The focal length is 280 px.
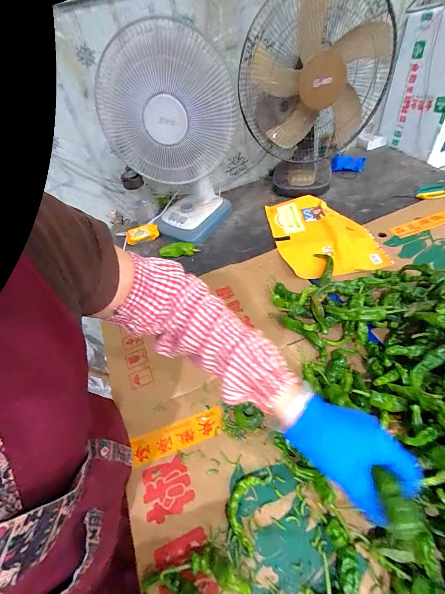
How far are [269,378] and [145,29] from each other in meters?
0.869

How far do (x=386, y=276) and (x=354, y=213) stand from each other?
1.037 ft

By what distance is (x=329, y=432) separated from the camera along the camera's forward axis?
280 mm

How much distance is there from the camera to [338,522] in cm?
39.0

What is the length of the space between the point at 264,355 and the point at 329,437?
103mm

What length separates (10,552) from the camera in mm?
201

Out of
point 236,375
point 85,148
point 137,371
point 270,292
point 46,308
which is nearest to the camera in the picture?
point 46,308

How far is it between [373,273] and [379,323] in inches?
6.67

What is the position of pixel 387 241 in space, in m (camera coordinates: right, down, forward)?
(0.433, -0.145, 0.735)

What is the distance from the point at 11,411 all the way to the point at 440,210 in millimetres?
1001

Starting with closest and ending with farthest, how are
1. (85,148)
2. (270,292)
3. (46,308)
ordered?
(46,308), (270,292), (85,148)

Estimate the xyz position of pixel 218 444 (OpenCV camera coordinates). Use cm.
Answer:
(-0.7, 25.8, 49.2)

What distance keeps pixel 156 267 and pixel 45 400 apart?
0.178m

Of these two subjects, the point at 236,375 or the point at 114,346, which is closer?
the point at 236,375

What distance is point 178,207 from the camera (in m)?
0.929

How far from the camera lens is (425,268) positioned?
598 millimetres

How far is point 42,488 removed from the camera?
9.34 inches

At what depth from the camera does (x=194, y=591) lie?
14.58 inches

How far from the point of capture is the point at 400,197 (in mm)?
859

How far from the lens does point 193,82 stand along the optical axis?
0.668 m

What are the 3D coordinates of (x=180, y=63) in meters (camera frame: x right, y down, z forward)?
(-0.098, -0.551, 0.665)

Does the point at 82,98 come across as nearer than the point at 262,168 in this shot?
Yes

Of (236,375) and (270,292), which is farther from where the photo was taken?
(270,292)
